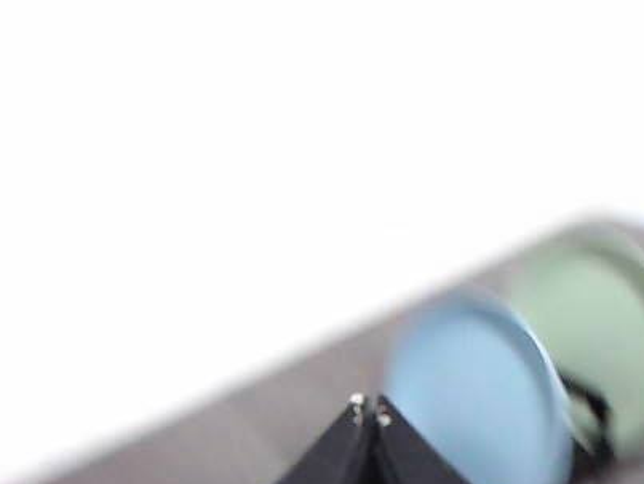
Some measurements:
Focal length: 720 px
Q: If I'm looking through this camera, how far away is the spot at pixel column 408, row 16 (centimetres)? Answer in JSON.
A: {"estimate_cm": 89.0}
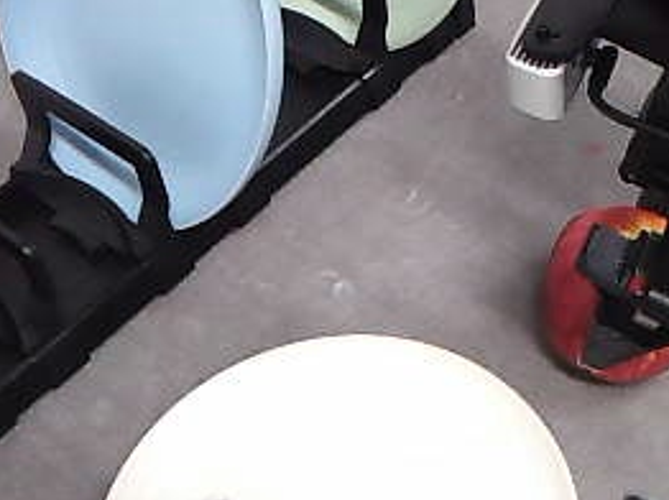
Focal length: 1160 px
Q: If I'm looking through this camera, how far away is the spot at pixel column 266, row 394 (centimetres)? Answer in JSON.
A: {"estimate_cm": 53.0}
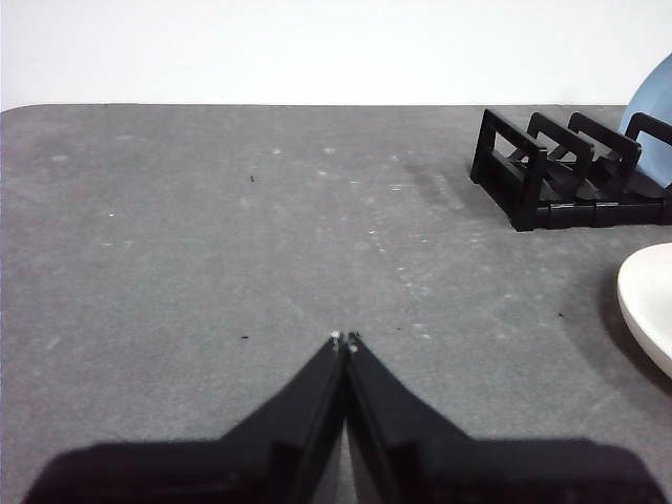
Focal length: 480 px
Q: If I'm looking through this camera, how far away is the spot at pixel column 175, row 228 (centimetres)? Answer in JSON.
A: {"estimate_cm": 40.8}
